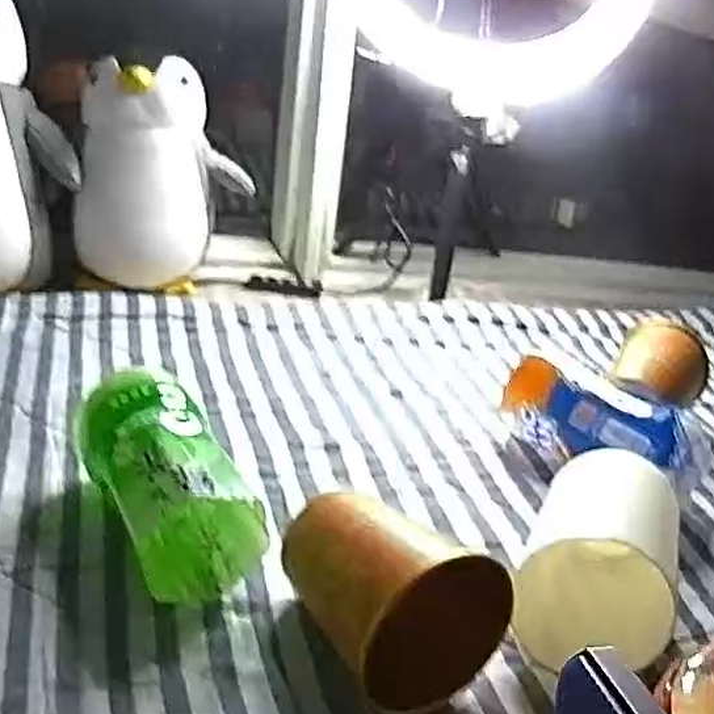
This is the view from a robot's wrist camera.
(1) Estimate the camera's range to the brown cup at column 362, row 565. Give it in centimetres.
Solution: I'd say 31.0 cm.
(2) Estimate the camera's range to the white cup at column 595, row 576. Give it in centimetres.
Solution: I'd say 31.6 cm.
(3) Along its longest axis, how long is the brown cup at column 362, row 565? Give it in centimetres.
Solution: That's around 10.0 cm.
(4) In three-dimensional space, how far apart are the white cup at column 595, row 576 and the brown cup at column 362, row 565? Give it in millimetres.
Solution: Around 102 mm.
